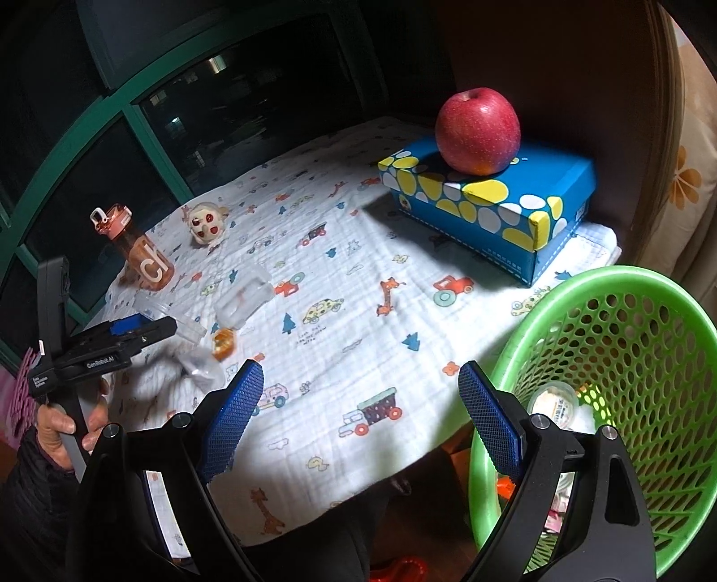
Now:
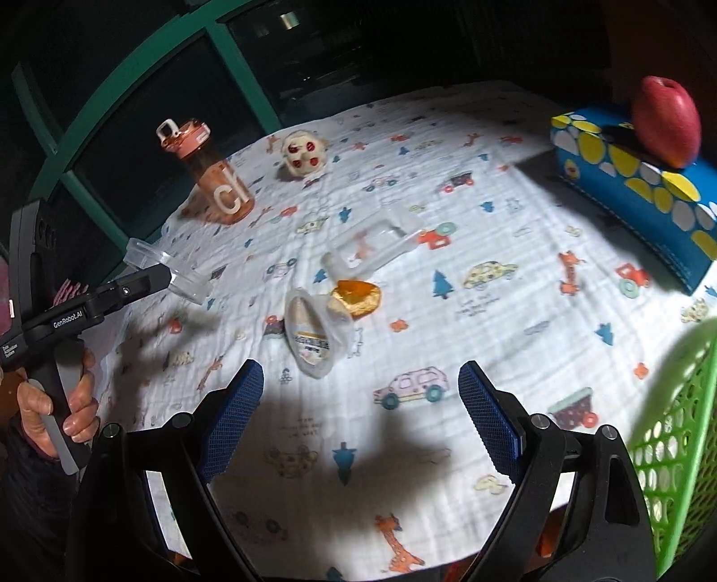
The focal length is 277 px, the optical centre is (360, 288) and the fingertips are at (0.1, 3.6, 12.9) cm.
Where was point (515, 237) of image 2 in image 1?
[347, 275]
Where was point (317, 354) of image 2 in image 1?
[209, 385]
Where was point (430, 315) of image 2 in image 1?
[279, 347]
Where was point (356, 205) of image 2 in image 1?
[241, 267]
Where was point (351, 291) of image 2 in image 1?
[218, 339]
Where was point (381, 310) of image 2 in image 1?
[248, 348]
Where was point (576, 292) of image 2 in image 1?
[389, 311]
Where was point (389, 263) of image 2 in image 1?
[256, 313]
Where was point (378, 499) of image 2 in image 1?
[250, 479]
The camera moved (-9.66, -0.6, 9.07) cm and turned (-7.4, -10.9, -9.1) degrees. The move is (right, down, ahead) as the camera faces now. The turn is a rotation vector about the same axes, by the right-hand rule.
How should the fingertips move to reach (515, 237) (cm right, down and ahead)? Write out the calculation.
Match in image 1: (347, 275)
Lens distortion: too large to triangulate
Depth by eye ≈ 23.3 cm
Right of the camera ≈ 14.9 cm
Down from the camera ≈ -4.9 cm
From the fingertips = (right, down, depth) − fingertips = (14.9, -4.9, 23.3) − (0.1, 3.6, 12.9) = (14.8, -8.5, 10.4) cm
Between the fingers? no
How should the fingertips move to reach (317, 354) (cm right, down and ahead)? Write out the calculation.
Match in image 1: (209, 385)
Lens distortion: too large to triangulate
Depth by eye ≈ 21.8 cm
Right of the camera ≈ -3.6 cm
Down from the camera ≈ 5.3 cm
From the fingertips = (right, down, depth) − fingertips = (-3.6, 5.3, 21.8) − (0.1, 3.6, 12.9) = (-3.7, 1.7, 8.9) cm
Between the fingers? no
